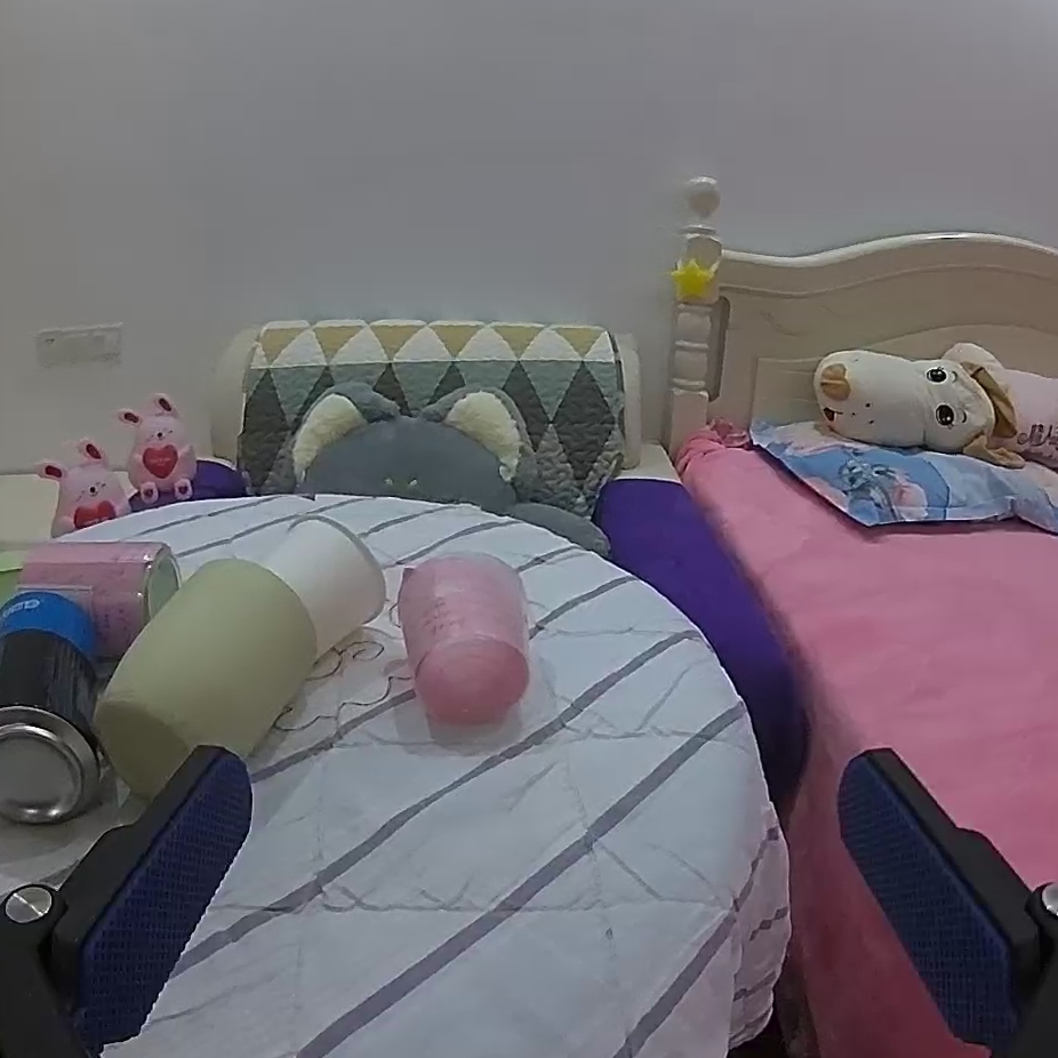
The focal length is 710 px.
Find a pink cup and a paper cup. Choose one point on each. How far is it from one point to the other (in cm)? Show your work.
Pink cup: at (461, 603), depth: about 32.7 cm
Paper cup: at (327, 568), depth: about 34.7 cm
Offset across the image: about 7.3 cm
Depth offset = 34.7 - 32.7 = 2.0 cm
Distance = sqrt(offset across the image^2 + depth offset^2) = sqrt(7.3^2 + 2.0^2) = 7.6 cm
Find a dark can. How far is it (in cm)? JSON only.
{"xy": [29, 743], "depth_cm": 21.6}
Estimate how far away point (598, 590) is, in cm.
45.5
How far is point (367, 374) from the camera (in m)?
1.130
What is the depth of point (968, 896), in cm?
6.7
